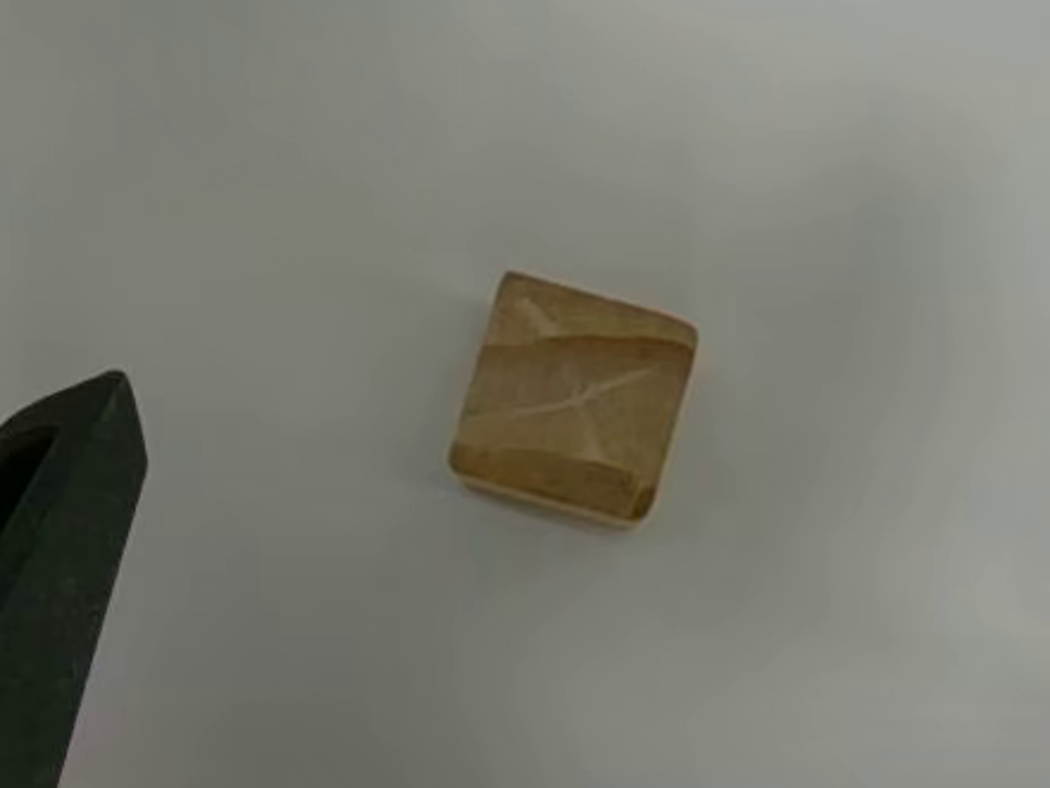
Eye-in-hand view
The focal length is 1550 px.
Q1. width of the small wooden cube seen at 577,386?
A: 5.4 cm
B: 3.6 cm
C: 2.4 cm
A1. C

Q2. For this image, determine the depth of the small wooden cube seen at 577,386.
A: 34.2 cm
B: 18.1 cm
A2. B

